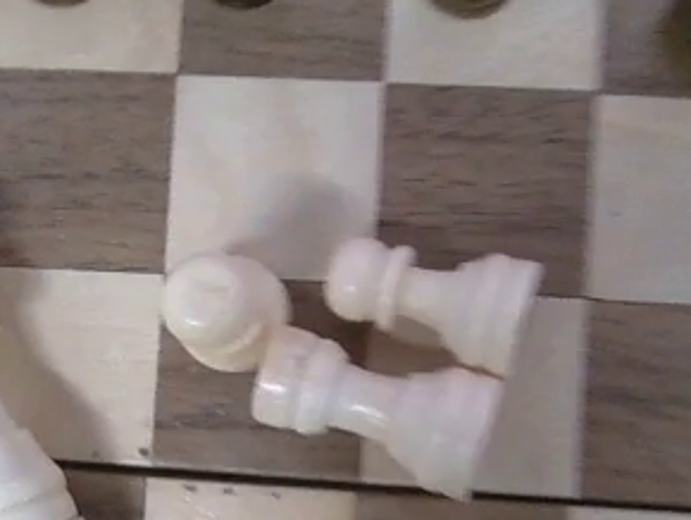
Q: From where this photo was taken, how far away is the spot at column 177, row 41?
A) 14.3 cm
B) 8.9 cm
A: A)
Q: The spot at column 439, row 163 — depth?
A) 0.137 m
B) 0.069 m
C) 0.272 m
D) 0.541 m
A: A)
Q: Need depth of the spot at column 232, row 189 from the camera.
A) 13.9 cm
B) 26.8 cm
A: A)
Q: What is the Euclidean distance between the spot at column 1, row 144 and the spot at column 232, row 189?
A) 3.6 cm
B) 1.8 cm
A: A)
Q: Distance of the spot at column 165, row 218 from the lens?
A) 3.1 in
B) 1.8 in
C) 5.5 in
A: C)
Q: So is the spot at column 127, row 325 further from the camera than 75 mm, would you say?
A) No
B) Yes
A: B)
